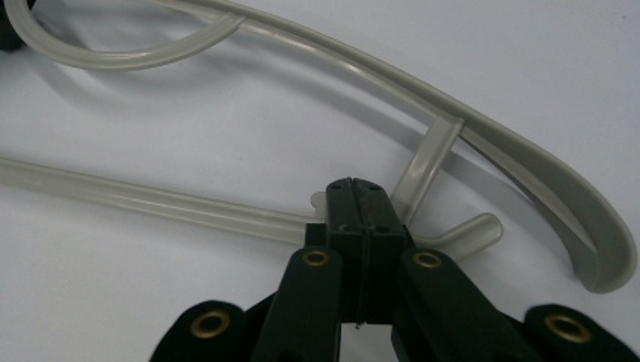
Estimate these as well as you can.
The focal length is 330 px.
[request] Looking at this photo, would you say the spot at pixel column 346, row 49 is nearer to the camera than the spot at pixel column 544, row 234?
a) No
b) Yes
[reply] a) No
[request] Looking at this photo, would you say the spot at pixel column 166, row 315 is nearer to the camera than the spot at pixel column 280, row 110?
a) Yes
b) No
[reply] a) Yes
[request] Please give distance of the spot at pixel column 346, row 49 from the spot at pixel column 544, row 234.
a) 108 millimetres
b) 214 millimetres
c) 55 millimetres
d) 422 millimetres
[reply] a) 108 millimetres
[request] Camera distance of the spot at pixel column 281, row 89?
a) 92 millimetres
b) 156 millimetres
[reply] b) 156 millimetres
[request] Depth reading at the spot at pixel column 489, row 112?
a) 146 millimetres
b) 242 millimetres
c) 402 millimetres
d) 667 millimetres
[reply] a) 146 millimetres
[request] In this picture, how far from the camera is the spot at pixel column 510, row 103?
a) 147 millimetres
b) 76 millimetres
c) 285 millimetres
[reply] a) 147 millimetres
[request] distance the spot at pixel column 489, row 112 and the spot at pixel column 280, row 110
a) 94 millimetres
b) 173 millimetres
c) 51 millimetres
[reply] a) 94 millimetres
